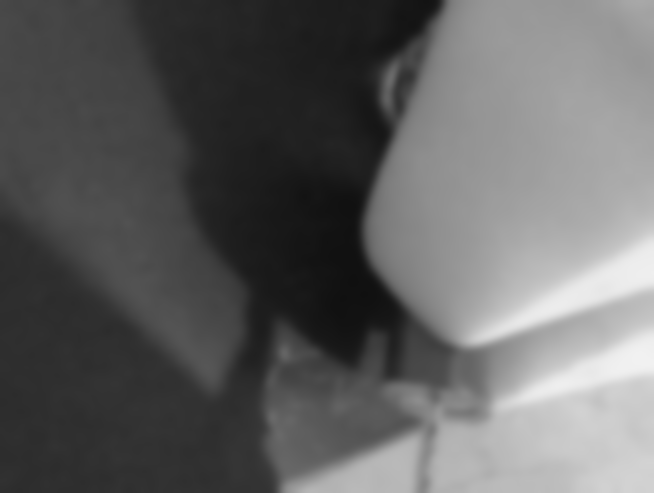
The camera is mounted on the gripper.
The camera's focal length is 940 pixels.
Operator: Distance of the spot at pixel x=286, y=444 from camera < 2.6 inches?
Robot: No.
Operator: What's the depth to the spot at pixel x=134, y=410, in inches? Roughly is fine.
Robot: About 3 inches.
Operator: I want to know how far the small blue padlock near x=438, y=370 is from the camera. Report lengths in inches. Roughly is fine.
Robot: About 3 inches.
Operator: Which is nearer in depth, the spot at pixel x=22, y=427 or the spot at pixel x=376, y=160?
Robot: The spot at pixel x=22, y=427.
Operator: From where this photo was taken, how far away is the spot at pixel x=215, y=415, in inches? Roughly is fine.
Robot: About 3 inches.
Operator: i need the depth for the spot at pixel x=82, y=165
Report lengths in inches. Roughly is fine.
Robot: About 3 inches.
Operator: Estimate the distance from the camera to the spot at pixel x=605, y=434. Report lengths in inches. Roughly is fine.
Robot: About 14 inches.
